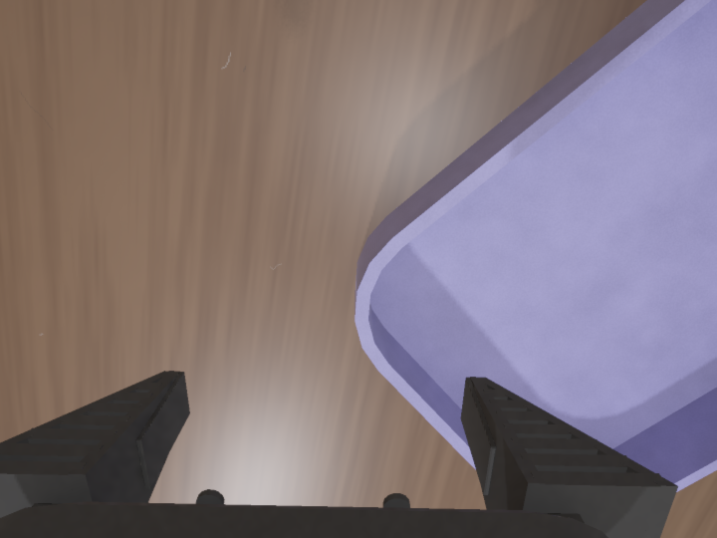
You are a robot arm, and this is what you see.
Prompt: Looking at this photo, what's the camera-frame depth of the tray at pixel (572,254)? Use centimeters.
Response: 21.4 centimeters.

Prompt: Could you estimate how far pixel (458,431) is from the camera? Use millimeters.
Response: 213 millimeters.

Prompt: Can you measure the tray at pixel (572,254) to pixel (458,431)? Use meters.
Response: 0.098 meters.

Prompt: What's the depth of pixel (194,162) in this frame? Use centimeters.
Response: 20.2 centimeters.

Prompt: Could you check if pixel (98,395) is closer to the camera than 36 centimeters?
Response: Yes.

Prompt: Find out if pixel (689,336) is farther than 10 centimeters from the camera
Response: Yes.

